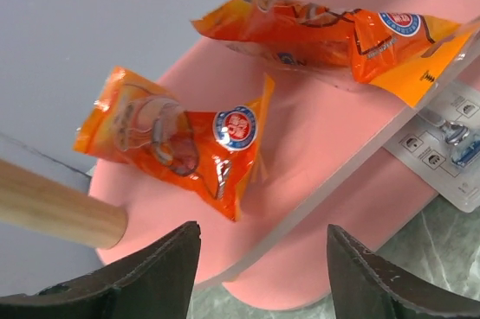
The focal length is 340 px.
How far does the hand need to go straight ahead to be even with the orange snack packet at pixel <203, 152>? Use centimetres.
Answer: around 5.3cm
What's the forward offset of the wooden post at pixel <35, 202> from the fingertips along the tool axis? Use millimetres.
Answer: around 26mm
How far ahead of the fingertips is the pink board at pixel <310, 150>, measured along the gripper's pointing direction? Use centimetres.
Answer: around 6.2cm
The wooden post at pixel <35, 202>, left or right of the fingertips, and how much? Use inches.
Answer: left: 4.8in
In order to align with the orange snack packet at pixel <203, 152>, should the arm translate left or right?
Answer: left
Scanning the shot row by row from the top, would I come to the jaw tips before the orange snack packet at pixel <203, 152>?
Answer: no
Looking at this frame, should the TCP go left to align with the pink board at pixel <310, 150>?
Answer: no
